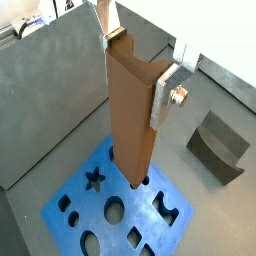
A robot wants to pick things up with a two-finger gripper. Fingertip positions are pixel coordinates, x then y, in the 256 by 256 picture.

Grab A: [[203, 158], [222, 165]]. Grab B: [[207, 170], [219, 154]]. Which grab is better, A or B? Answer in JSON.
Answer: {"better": "B", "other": "slips"}

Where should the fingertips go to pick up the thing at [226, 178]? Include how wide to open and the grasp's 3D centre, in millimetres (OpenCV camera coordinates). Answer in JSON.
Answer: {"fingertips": [[186, 141], [213, 147]], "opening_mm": 66, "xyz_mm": [191, 30, 397]}

